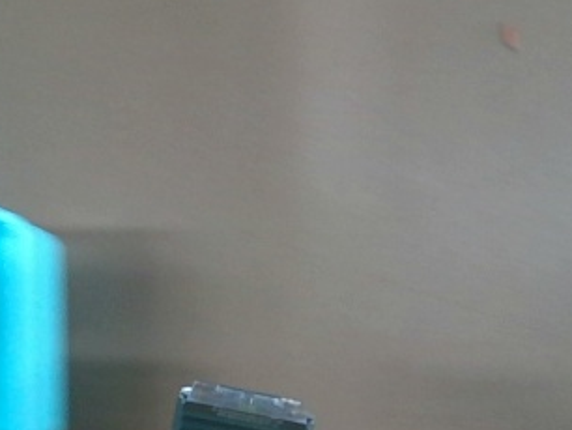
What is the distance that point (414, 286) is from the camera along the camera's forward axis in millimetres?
329

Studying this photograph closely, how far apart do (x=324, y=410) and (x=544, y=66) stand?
18.5 cm

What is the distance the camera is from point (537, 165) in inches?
13.07

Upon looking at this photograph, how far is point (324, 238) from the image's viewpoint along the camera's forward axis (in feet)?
1.076

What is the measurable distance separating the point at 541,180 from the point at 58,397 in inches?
9.40

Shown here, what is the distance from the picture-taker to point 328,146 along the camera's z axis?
329 millimetres

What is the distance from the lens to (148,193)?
0.326m

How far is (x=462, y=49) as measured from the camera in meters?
0.332

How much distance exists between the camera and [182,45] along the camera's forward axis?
328 mm

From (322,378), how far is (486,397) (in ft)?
0.251

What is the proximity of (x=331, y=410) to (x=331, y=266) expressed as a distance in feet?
0.216

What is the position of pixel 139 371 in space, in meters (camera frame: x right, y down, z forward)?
(-0.067, 0.071, 0.324)

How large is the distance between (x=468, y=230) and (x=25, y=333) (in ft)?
0.638

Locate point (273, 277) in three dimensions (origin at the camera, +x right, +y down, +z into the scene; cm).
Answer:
(-0.6, 2.9, 32.7)

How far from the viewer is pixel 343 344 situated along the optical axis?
327 millimetres

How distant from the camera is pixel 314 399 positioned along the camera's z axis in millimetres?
326

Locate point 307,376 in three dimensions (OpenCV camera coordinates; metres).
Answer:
(0.010, 0.074, 0.326)

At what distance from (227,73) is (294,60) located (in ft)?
0.100
